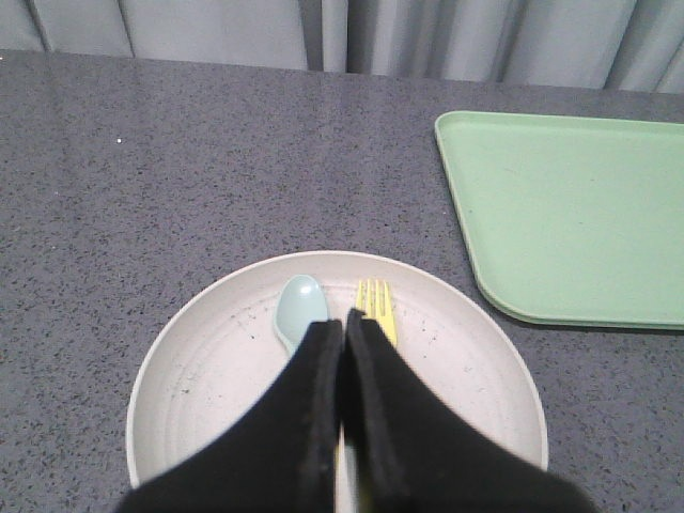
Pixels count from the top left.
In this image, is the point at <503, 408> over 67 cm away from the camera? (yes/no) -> No
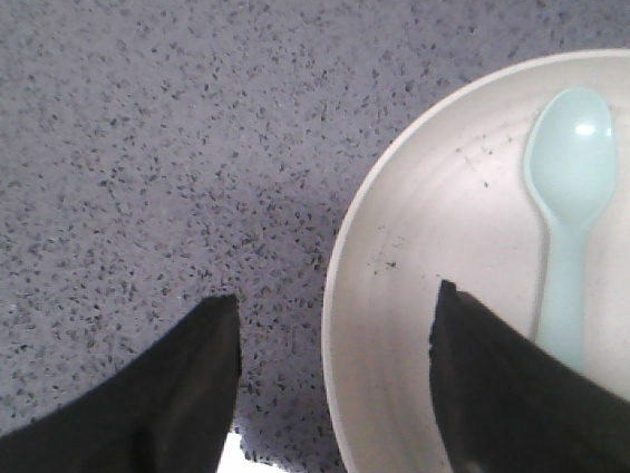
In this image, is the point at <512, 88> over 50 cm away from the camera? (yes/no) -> No
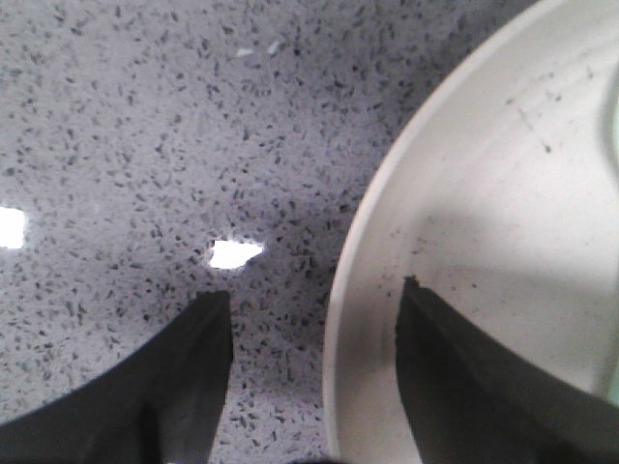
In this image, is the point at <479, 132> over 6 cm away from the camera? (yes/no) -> Yes
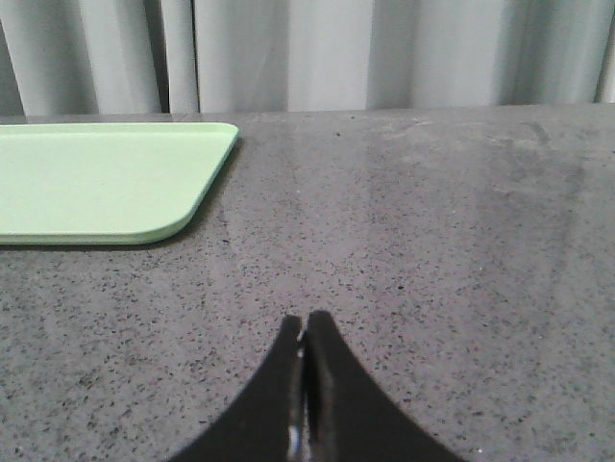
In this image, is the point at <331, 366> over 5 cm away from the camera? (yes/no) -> Yes
